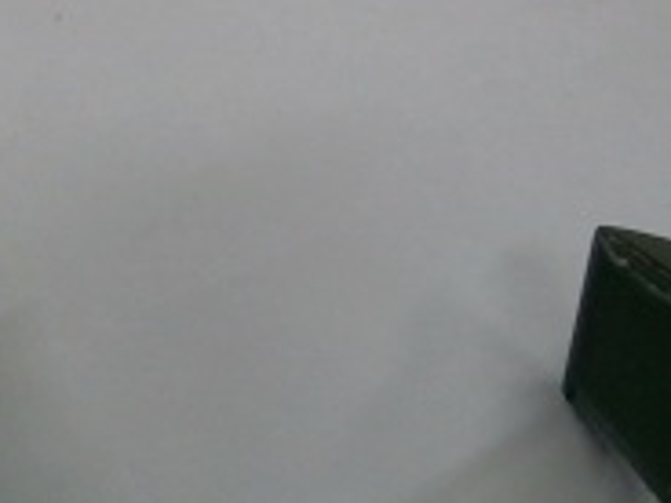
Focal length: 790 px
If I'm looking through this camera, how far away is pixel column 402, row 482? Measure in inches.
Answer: 3.9 inches
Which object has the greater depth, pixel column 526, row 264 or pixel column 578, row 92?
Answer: pixel column 578, row 92
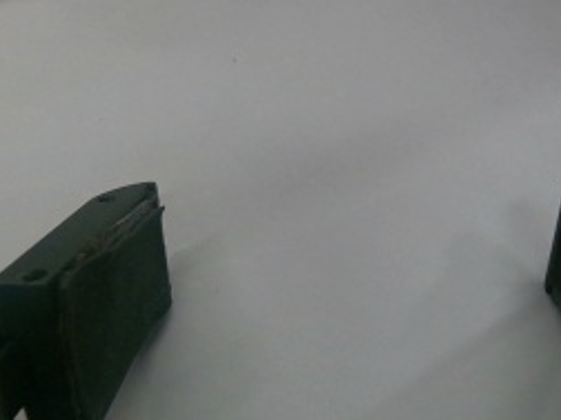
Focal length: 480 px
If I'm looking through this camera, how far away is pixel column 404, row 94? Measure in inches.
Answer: 5.4 inches
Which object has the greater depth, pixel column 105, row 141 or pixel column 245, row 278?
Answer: pixel column 105, row 141
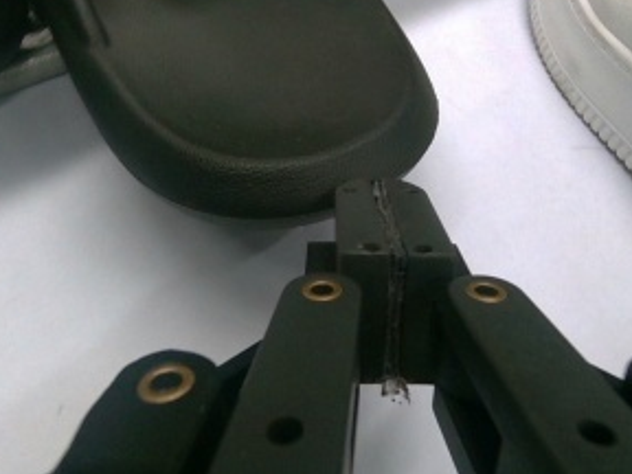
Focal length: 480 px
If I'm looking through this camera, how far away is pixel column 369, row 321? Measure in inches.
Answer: 3.3 inches
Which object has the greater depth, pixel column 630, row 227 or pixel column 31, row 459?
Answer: pixel column 630, row 227
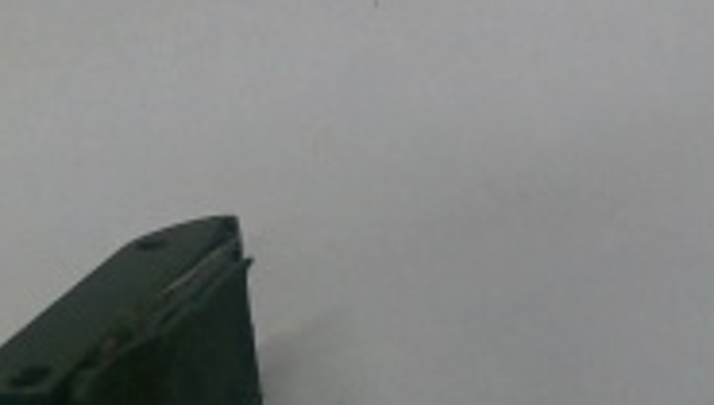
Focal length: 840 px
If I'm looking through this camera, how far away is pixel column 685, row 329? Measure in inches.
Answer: 4.0 inches
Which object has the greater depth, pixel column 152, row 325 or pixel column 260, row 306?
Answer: pixel column 260, row 306
